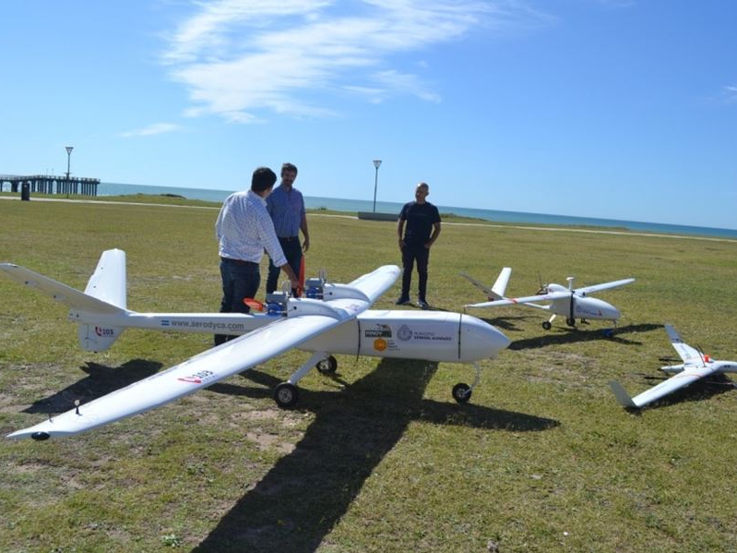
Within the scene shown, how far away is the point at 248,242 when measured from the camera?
7891mm

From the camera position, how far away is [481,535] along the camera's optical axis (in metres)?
4.58

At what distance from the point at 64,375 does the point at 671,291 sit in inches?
668

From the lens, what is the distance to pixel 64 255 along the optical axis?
18.3 meters

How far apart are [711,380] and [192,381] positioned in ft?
24.7

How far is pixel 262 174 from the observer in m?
7.76

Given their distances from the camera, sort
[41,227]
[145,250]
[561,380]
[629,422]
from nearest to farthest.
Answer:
[629,422]
[561,380]
[145,250]
[41,227]

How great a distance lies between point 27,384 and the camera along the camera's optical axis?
7.22 m

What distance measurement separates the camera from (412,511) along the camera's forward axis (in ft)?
16.0

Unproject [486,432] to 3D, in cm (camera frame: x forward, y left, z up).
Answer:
(660, -131, -173)

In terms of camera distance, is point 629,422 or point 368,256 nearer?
point 629,422

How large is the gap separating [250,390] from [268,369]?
905 mm

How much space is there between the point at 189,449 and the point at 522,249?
27.4 m

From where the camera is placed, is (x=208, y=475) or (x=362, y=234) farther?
(x=362, y=234)

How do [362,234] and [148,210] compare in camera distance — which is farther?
[148,210]

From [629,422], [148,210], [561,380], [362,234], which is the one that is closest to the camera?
[629,422]

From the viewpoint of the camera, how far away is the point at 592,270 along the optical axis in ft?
75.8

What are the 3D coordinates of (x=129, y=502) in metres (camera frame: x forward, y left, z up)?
(4.78, 1.92, -1.82)

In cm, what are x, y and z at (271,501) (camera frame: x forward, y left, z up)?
(496, 81, -187)

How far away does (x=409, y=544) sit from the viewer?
14.6ft

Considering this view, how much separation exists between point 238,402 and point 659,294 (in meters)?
14.3

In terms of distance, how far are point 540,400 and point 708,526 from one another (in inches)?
117

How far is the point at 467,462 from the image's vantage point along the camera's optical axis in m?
5.80
